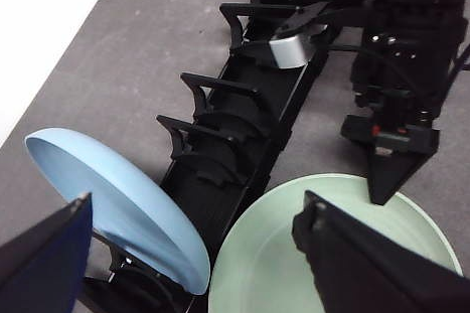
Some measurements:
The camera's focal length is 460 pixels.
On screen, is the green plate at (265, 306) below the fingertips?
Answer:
Yes.
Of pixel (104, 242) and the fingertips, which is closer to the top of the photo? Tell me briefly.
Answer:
The fingertips are closer to the top edge than pixel (104, 242).
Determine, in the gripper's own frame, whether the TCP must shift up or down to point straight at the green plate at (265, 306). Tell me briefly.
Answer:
Shift down.
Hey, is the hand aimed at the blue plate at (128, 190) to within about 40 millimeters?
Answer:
No.
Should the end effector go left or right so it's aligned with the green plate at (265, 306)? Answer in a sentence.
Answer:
Measured against the claw, the green plate at (265, 306) lies right.
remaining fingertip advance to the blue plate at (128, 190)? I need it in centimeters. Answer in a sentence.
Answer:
Projected onto the approach axis, the distance from the fingertips to the blue plate at (128, 190) comes to 16.2 centimeters.
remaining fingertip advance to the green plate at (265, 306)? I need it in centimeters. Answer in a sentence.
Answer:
Ignoring sideways offset, the green plate at (265, 306) is ahead of the fingertips along the gripper's axis by 20.6 centimeters.
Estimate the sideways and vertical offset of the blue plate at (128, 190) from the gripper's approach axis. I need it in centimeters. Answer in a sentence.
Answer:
It's 4.8 centimeters left and 8.8 centimeters down in the gripper's frame.
